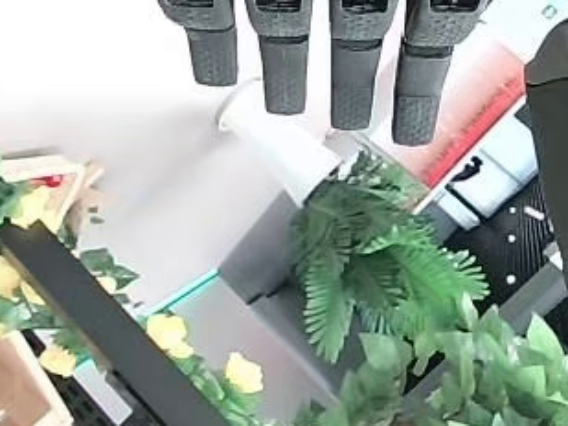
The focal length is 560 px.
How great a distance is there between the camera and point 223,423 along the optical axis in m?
0.38

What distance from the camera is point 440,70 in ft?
0.48

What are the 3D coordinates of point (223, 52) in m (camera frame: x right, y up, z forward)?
(-0.017, 0.046, 0.157)

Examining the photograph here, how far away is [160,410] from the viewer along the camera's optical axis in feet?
1.24

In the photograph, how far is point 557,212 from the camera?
8.1cm

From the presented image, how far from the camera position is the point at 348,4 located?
0.418ft

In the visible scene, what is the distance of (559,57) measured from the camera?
66mm

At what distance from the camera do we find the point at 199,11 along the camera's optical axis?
5.22 inches

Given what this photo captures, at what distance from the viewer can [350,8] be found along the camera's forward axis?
0.13 metres

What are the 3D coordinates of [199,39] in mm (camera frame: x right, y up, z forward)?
(-23, 48, 150)

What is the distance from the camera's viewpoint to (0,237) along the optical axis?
406mm
